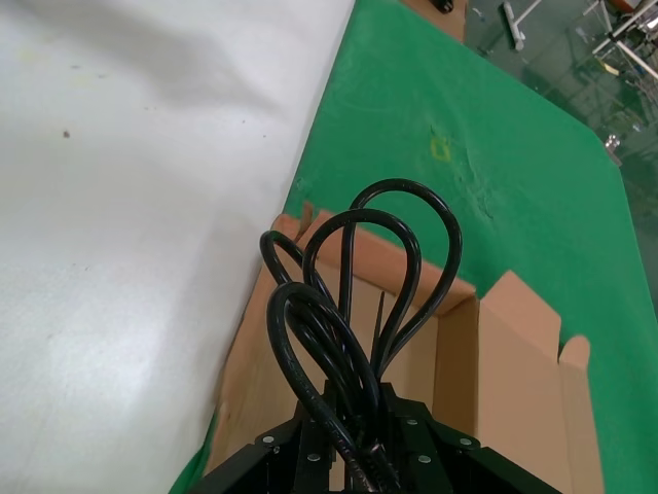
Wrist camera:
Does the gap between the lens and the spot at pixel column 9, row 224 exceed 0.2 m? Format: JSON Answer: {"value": true}
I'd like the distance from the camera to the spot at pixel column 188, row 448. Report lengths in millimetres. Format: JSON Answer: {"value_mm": 277}
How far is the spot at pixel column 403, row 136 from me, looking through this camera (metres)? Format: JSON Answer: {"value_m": 0.520}
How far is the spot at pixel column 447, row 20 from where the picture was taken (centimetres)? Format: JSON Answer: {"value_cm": 155.5}
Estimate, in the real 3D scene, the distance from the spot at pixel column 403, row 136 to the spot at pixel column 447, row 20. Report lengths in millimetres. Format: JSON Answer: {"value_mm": 1327}
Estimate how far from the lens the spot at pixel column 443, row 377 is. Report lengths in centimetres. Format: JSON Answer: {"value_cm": 37.5}
